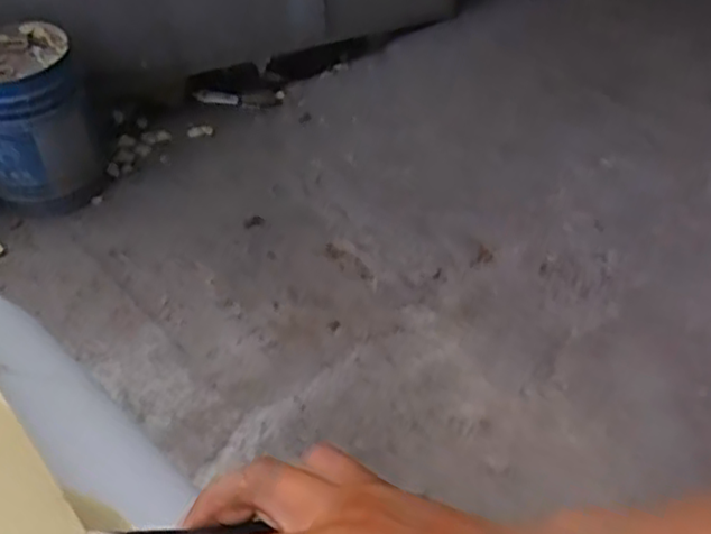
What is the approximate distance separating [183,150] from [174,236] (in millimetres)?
367

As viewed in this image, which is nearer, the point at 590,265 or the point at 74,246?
the point at 590,265

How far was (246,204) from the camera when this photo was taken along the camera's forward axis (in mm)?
1784

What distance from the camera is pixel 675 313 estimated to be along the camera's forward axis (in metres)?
1.426

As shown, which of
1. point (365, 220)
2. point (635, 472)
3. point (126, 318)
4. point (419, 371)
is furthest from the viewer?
point (365, 220)

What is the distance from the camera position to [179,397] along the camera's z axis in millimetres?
1412

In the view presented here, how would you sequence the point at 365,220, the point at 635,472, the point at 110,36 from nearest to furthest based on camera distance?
the point at 635,472
the point at 365,220
the point at 110,36

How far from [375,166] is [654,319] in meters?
0.733

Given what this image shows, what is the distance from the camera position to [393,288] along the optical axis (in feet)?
5.120

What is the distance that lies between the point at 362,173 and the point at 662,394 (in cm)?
84.1

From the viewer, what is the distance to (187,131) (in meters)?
2.074

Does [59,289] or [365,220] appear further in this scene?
[365,220]

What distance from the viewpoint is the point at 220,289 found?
1606mm

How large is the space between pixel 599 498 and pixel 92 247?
1.218 meters

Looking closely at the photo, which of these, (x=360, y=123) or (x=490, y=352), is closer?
(x=490, y=352)

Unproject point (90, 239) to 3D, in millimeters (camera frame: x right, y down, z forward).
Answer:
(-612, -63, 1754)

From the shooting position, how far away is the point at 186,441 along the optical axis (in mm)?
1292

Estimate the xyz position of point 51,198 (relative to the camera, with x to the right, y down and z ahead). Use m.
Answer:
(-0.691, -0.157, 1.728)

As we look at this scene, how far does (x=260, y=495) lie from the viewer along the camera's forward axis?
0.874 feet

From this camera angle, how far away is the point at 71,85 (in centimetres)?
166.4

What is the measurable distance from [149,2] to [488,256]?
3.604ft

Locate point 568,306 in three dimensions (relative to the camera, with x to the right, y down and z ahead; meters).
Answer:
(0.425, 0.080, 1.487)

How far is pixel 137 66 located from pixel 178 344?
90.2 cm
